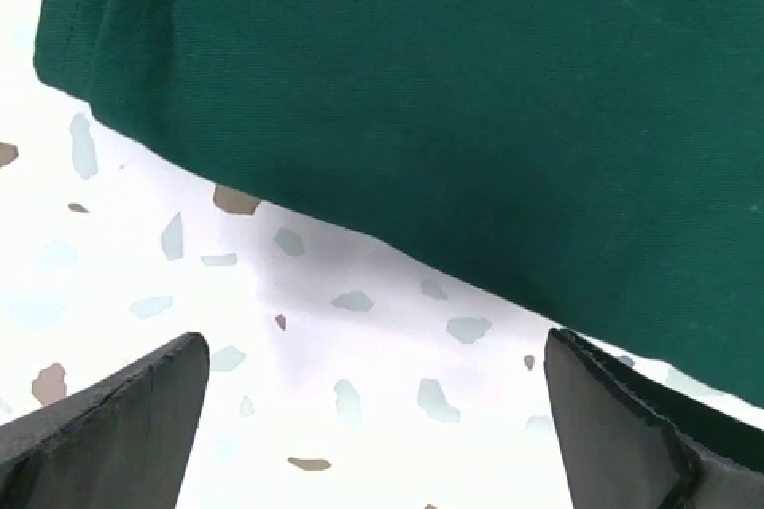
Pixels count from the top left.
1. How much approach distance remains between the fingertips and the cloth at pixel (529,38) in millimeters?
approximately 46mm
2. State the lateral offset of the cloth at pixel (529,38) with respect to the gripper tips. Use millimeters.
35mm right
